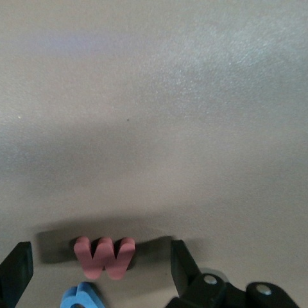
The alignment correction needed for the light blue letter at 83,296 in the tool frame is 1.1 cm left and 2.7 cm down.
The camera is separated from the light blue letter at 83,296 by 15.3 cm.
